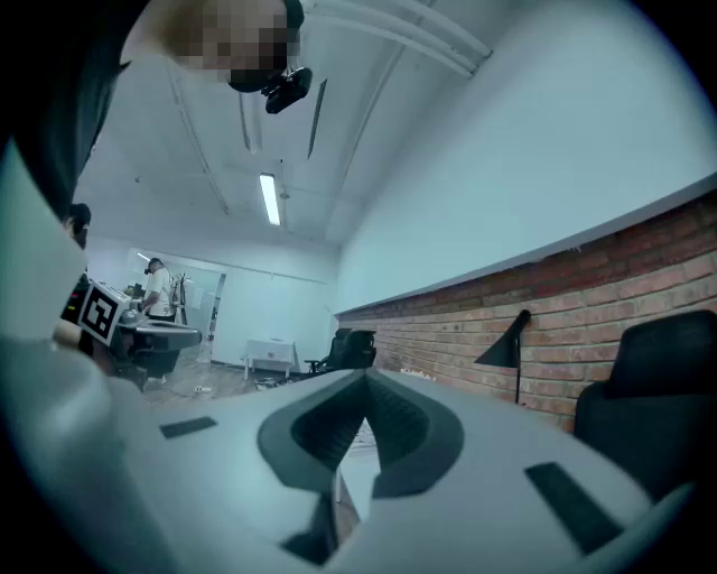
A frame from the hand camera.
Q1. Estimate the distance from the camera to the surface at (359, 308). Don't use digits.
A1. Two hundred twenty-two centimetres

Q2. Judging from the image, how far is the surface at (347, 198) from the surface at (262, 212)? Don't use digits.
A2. Two hundred eleven centimetres

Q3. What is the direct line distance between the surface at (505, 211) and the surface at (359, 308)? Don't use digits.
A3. One hundred ninety-one centimetres

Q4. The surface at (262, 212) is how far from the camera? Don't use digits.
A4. Three hundred twenty-nine centimetres

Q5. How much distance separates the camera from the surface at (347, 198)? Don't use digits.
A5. Two hundred sixty-seven centimetres

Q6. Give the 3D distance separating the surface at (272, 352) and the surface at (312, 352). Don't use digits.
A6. Ninety-three centimetres

